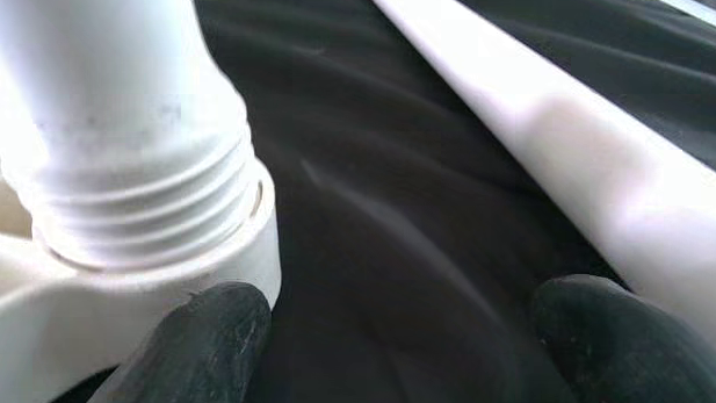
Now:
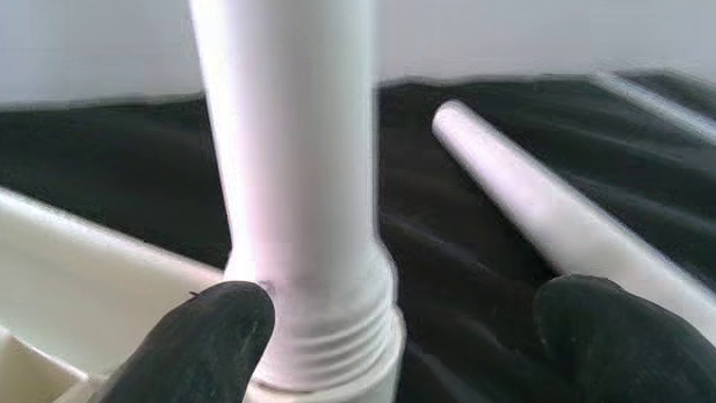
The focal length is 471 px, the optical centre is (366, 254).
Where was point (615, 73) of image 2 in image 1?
out of view
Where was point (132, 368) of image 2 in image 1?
on the gripper
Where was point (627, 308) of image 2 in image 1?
on the gripper
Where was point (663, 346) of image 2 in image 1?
on the gripper
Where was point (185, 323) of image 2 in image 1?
on the gripper
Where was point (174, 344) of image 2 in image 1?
on the gripper
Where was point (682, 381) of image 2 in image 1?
on the gripper
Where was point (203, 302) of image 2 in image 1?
on the gripper
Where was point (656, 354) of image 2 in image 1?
on the gripper
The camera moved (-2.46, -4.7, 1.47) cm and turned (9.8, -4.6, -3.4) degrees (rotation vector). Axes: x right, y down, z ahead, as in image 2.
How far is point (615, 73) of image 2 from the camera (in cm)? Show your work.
Same point in image 1: out of view, so can't triangulate
Depth ~ 50.4 cm
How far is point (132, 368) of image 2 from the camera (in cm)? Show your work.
Same point in image 1: it moves with the camera, so can't triangulate
Depth ~ 6.7 cm
